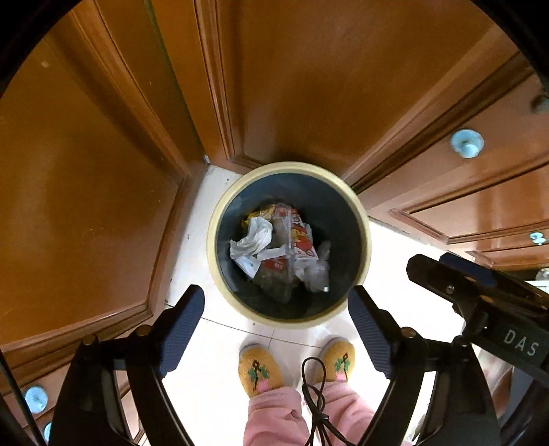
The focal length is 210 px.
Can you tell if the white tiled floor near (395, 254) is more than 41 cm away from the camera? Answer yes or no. yes
